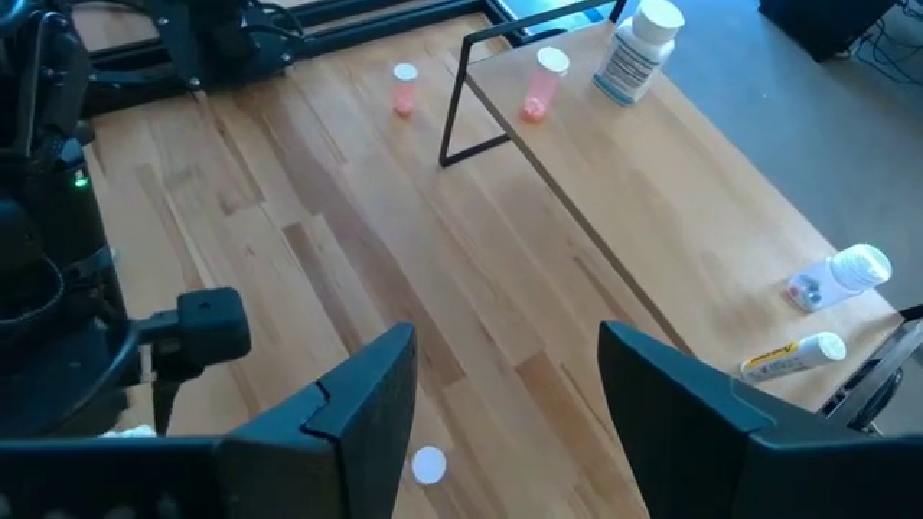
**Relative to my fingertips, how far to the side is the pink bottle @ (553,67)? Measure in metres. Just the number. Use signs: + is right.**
+0.059

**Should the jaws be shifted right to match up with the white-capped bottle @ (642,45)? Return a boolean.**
True

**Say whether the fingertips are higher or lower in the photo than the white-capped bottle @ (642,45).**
Lower

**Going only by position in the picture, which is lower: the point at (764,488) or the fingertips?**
The point at (764,488)

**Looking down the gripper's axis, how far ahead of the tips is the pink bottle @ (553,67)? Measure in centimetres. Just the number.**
33.5

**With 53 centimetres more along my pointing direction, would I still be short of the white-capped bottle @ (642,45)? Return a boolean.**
False

